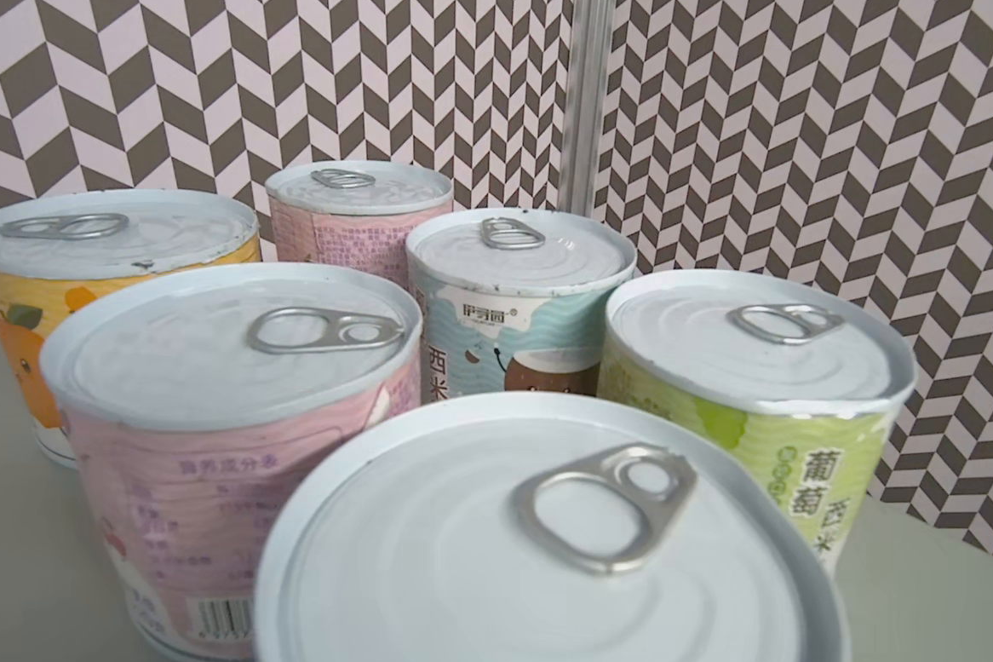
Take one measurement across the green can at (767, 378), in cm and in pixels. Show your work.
Physical size ≈ 7.5 cm
Endpoints: (637, 279), (876, 462)
Size in pixels = √((876 - 637)² + (462 - 279)²) = 301 px
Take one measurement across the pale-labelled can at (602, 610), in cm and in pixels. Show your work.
Physical size ≈ 7.7 cm
Endpoints: (255, 610), (841, 610)
Size in pixels = 841 - 255 = 586 px
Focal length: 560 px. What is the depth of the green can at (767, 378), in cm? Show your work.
Distance from the camera = focal length × physical size / size in pixels = 560 × 7.5 / 301 = 14.0 cm
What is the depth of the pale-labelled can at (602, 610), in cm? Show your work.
Distance from the camera = focal length × physical size / size in pixels = 560 × 7.7 / 586 = 7.4 cm
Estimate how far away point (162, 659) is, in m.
0.126
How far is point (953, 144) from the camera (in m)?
0.482
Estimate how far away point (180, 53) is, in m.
0.352
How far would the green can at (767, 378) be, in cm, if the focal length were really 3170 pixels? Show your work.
Distance from the camera = focal length × physical size / size in pixels = 3170 × 7.5 / 301 = 79.0 cm
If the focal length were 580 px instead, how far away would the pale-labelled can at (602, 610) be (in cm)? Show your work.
Distance from the camera = focal length × physical size / size in pixels = 580 × 7.7 / 586 = 7.6 cm
